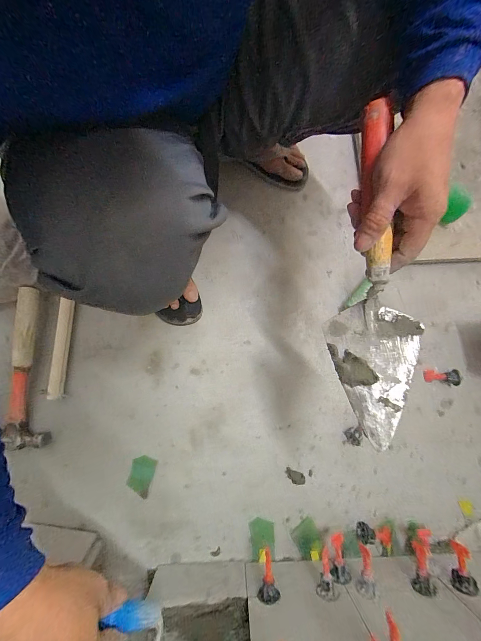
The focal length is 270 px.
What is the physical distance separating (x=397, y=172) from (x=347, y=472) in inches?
19.86

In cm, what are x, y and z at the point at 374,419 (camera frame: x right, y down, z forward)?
(14.5, 10.8, 28.7)

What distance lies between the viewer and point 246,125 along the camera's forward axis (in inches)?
15.23

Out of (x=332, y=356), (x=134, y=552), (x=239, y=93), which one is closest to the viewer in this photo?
(x=332, y=356)

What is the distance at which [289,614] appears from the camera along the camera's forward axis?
14.33 inches

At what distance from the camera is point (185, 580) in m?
0.422

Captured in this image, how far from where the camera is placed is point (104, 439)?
51.2 centimetres

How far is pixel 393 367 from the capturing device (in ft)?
0.985

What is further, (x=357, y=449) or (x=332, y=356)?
(x=357, y=449)

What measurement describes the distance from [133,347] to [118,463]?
22.1 cm

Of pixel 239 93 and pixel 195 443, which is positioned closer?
pixel 239 93

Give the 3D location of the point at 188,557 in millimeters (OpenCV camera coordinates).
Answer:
(-91, 416, 465)

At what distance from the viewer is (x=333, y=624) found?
34.9 cm

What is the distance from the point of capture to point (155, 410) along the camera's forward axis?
1.713 feet

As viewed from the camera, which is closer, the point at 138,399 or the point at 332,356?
the point at 332,356

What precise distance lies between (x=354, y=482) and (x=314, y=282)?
15.87 inches

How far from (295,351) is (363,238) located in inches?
12.45

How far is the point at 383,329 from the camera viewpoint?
1.032 ft

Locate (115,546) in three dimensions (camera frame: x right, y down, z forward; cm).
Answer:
(-22.2, 40.2, 47.2)

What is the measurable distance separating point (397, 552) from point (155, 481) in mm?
450

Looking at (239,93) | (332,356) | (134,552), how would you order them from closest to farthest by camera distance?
(332,356), (239,93), (134,552)

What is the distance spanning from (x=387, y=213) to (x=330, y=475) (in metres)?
0.468

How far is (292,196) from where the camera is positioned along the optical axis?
62.7 cm
